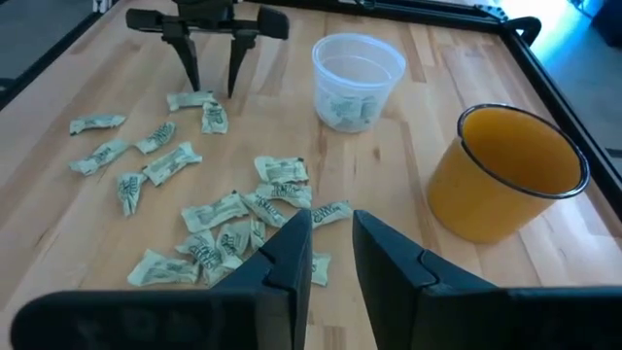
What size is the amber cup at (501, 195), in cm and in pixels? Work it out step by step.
True span ≈ 13.2 cm
Edges: (480, 242), (538, 118)
Span in pixels = √((538 − 480)² + (242 − 118)²) = 137 px
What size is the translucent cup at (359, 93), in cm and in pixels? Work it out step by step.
True span ≈ 11.9 cm
Edges: (359, 34), (359, 131)
Span in pixels = 131 − 34 = 97 px
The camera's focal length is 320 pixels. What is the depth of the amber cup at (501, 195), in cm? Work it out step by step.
Depth = focal length × true span / span in pixels = 320 × 13.2 / 137 = 30.8 cm
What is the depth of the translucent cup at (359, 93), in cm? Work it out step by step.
Depth = focal length × true span / span in pixels = 320 × 11.9 / 97 = 39.3 cm
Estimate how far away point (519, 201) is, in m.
0.252
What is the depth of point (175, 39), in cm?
36.7
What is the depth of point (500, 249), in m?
0.316
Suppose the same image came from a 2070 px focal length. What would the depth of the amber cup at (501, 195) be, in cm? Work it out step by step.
Depth = focal length × true span / span in pixels = 2070 × 13.2 / 137 = 199.4 cm
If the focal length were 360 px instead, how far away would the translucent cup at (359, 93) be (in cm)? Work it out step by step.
Depth = focal length × true span / span in pixels = 360 × 11.9 / 97 = 44.2 cm
